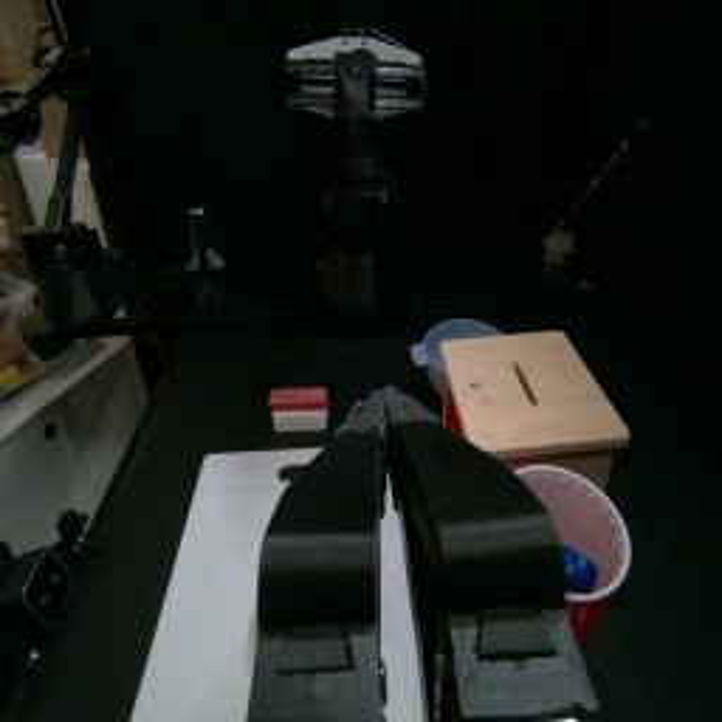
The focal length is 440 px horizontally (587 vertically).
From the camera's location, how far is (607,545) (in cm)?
36.4

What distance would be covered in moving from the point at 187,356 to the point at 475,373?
454mm

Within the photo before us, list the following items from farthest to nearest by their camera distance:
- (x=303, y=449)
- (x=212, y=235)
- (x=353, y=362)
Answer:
(x=212, y=235)
(x=353, y=362)
(x=303, y=449)

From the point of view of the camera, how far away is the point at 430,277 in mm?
892

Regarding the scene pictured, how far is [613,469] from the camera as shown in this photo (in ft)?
1.714

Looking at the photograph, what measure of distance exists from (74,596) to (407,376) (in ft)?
1.453

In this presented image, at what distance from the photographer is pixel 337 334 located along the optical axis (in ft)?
2.412

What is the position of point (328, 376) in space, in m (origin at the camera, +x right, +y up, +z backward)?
(-0.052, -0.016, -0.655)

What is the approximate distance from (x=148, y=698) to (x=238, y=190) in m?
0.747

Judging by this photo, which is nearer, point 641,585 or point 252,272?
point 641,585

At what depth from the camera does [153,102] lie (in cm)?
85.8

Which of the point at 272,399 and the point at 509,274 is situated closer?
the point at 272,399

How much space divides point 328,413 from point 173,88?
1.990ft

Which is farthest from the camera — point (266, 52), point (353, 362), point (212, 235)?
point (212, 235)

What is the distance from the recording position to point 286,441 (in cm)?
56.2

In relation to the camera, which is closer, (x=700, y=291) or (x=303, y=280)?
(x=700, y=291)

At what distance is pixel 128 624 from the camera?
0.399 metres

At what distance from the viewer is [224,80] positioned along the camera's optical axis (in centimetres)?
84.6

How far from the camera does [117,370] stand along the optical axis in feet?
3.922

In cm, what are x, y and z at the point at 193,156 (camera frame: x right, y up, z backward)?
(-34.9, 31.4, -89.6)

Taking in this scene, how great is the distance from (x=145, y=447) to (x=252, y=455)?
0.460 ft

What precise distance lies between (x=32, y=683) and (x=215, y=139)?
75.0cm

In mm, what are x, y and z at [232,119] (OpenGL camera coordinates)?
(-261, 361, -873)
